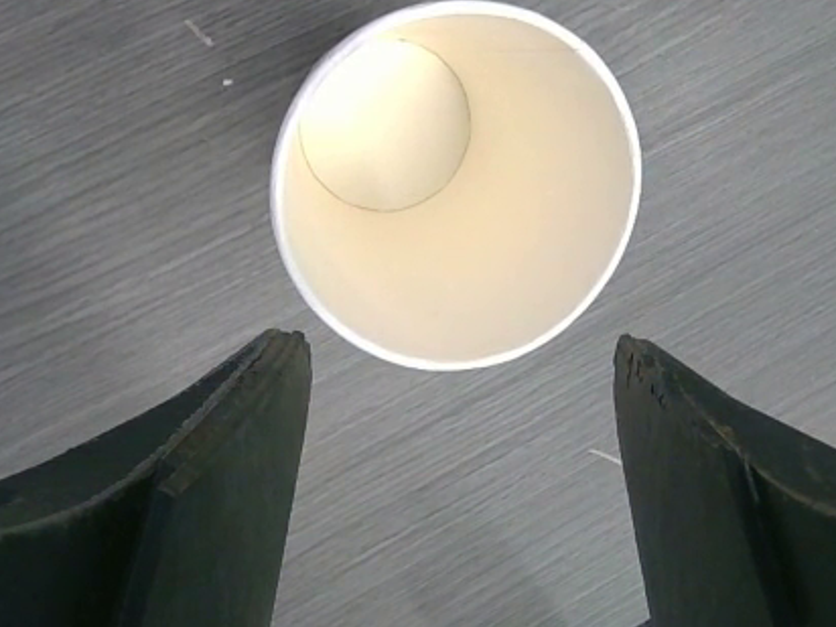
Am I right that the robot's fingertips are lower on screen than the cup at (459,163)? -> yes
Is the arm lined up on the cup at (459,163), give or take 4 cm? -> no
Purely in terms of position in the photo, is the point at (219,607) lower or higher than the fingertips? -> lower
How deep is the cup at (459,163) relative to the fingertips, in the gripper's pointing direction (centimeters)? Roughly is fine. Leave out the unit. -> 13
